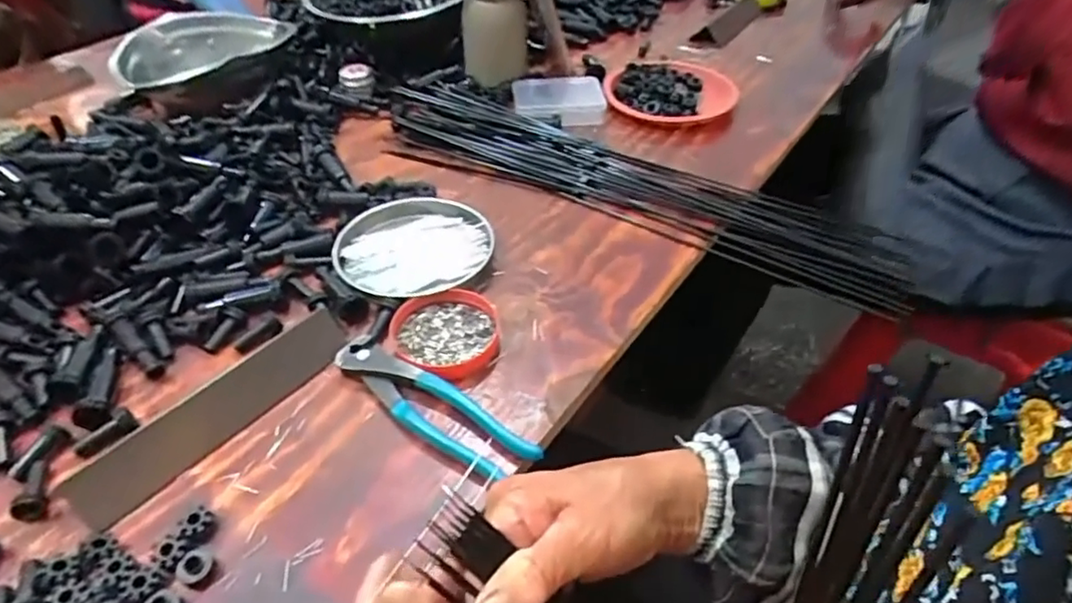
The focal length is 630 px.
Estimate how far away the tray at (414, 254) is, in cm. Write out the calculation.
Opposite edges: (332, 263), (494, 234)
True span across the line of sight ~ 14.5 cm
Span in pixels = sqrt((494 - 332)**2 + (263 - 234)**2) = 165 px
Distance = focal length * true span / span in pixels = 630 * 14.5 / 165 = 55.4 cm
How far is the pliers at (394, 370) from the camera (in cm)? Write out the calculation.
Opposite edges: (337, 353), (507, 474)
True span across the line of sight ~ 14.0 cm
Span in pixels = sqrt((507 - 337)**2 + (474 - 353)**2) = 209 px
Distance = focal length * true span / span in pixels = 630 * 14.0 / 209 = 42.2 cm
